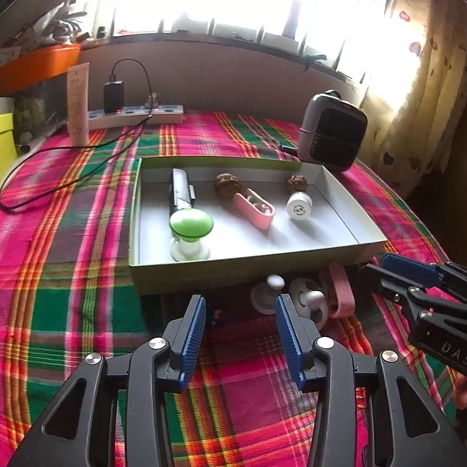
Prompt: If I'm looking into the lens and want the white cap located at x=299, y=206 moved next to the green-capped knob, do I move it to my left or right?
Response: right

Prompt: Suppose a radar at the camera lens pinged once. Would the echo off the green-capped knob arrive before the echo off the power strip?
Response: yes

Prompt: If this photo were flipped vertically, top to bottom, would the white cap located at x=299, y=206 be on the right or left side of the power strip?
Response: right

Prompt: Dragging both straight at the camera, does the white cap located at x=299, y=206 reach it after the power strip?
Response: no

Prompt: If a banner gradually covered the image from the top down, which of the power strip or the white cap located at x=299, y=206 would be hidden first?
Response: the power strip

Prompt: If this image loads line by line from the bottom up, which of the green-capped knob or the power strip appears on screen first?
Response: the green-capped knob

